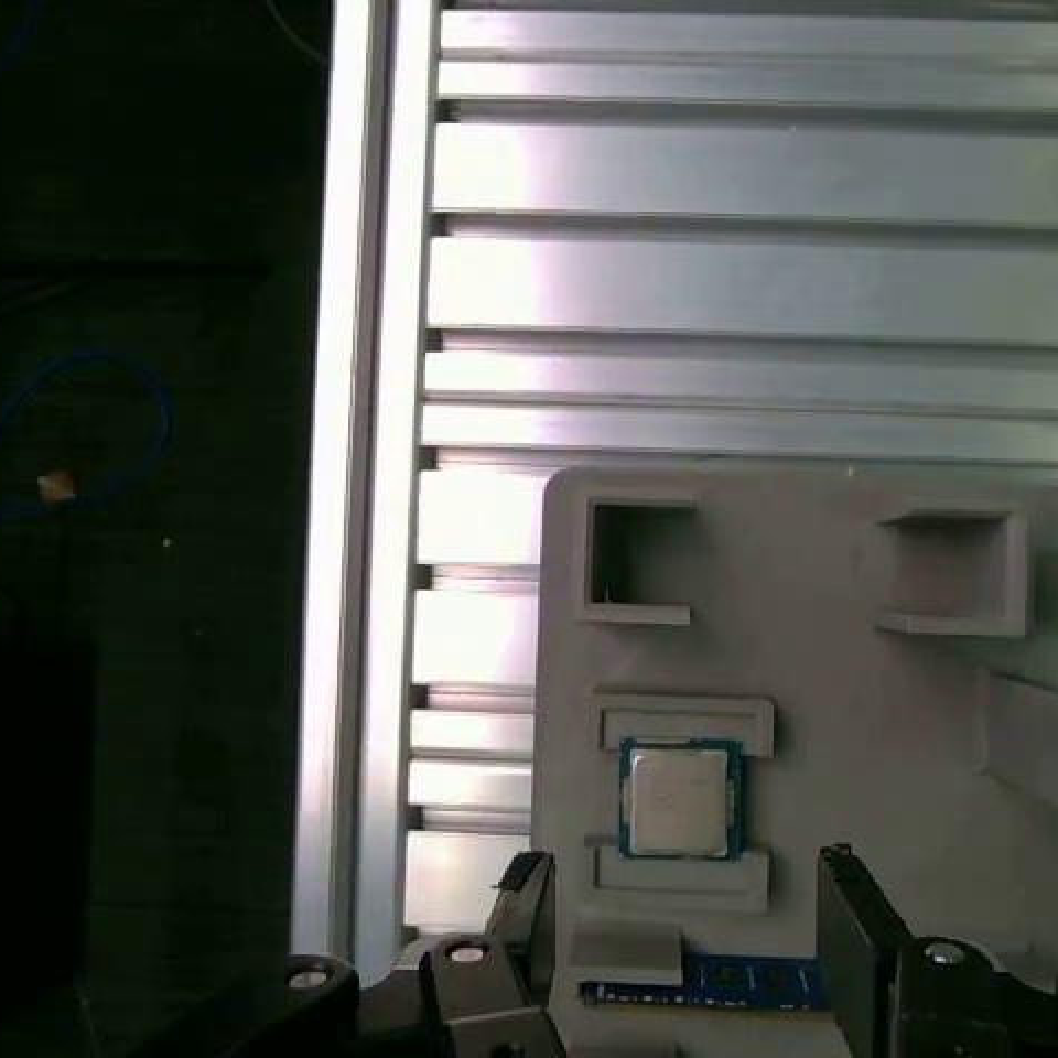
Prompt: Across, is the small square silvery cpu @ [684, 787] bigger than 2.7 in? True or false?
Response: False

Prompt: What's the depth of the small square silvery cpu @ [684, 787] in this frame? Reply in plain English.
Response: The camera sees the small square silvery cpu @ [684, 787] at a depth of 266 mm.

